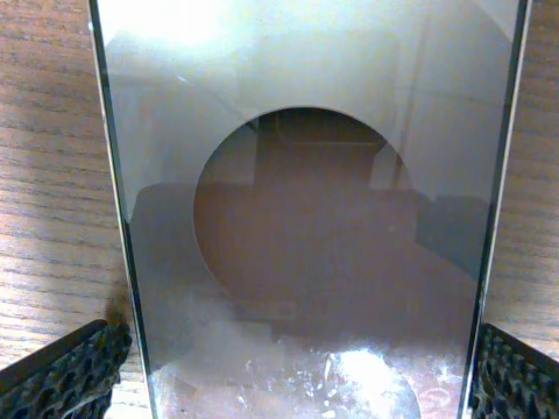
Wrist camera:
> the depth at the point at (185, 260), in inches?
3.6 inches
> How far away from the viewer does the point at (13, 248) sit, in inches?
3.7 inches
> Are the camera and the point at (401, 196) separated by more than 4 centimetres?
Yes
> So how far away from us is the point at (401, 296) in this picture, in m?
0.091 metres
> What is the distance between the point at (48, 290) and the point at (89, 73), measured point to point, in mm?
54 millimetres
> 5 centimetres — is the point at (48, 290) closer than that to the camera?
No
